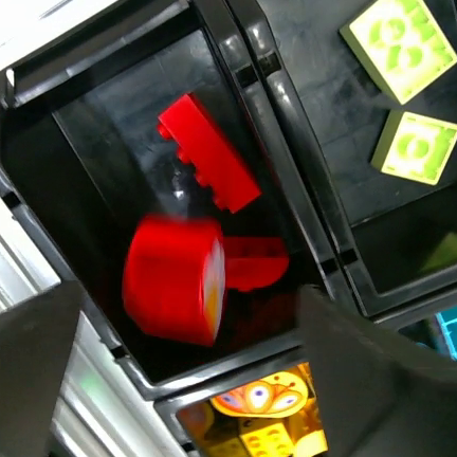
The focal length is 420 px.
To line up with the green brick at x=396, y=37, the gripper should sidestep right.
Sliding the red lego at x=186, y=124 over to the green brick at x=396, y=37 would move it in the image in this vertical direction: up.
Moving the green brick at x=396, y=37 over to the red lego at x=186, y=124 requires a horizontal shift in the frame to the left.
